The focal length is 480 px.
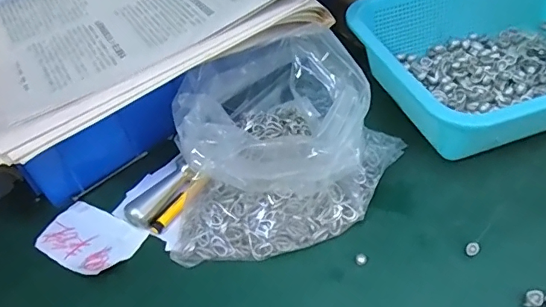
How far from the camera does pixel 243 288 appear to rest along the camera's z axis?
344mm

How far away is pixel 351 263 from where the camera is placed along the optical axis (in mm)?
345

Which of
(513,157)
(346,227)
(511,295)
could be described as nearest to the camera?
(511,295)

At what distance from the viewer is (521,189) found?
380 mm

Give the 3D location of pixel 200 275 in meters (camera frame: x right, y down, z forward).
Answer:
(-0.053, 0.090, 0.353)

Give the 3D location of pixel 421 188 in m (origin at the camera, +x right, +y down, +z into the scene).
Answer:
(0.119, 0.028, 0.387)

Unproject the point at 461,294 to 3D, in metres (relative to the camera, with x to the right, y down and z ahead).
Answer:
(0.127, 0.095, 0.323)

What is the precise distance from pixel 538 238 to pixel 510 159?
0.08 metres

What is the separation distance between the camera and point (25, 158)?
1.039 feet

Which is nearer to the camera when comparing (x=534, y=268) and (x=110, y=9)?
(x=534, y=268)

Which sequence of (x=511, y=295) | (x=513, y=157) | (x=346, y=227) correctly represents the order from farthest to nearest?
(x=513, y=157), (x=346, y=227), (x=511, y=295)

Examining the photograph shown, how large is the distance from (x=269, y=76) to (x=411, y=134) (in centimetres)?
13.7

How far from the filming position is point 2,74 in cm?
36.9

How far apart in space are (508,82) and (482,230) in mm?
165

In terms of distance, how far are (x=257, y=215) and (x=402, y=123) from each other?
0.553 feet

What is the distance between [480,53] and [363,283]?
0.919ft

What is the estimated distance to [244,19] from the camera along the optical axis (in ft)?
1.20

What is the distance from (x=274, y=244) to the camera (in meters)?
0.35

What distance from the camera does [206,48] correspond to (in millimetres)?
357

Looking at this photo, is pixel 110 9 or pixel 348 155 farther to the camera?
pixel 110 9

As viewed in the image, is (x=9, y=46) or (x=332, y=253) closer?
(x=332, y=253)

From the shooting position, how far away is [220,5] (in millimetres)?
376

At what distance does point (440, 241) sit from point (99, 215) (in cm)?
26.8
